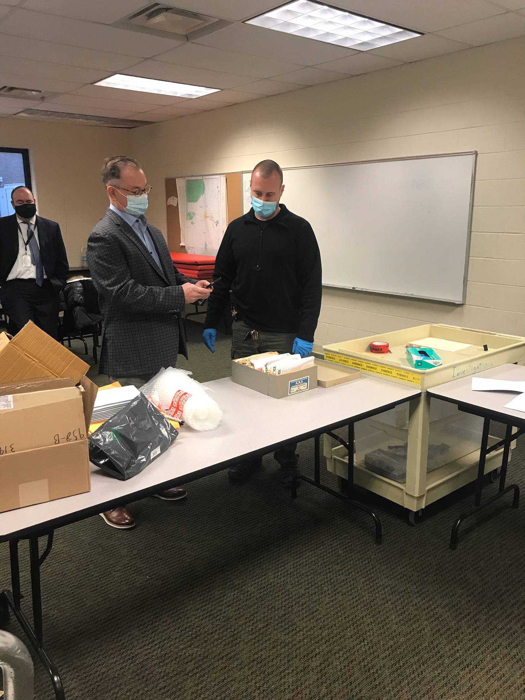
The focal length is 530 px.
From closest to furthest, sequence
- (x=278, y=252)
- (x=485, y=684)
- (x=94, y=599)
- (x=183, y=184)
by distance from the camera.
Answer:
(x=485, y=684) < (x=94, y=599) < (x=278, y=252) < (x=183, y=184)

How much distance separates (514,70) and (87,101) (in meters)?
3.99

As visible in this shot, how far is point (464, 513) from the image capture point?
2.27 metres

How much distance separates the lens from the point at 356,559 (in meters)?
2.17

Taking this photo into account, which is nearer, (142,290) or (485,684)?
(485,684)

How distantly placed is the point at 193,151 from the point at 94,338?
2.68 metres

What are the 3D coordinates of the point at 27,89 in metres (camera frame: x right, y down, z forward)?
(-2.14, -2.37, 4.82)

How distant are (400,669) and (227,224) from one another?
514 centimetres

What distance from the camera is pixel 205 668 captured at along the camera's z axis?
5.47 ft

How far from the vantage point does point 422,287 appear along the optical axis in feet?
13.8

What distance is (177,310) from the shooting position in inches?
88.5

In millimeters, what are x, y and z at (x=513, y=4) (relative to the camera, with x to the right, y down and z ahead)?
(1329, -1826, 2803)

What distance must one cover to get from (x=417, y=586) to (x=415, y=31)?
3144 mm

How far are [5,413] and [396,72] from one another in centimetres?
397

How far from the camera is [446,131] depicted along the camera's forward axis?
3.81 meters

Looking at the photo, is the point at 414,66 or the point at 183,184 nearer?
the point at 414,66

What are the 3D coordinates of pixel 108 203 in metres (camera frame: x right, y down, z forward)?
(-2.16, -2.05, 7.43)

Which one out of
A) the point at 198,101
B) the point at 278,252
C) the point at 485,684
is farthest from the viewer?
the point at 198,101

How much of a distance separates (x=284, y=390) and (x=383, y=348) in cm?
78

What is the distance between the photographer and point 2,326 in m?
6.01

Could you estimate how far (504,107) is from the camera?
11.4 feet

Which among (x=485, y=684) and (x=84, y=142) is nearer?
(x=485, y=684)

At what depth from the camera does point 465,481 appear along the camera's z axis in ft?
8.38
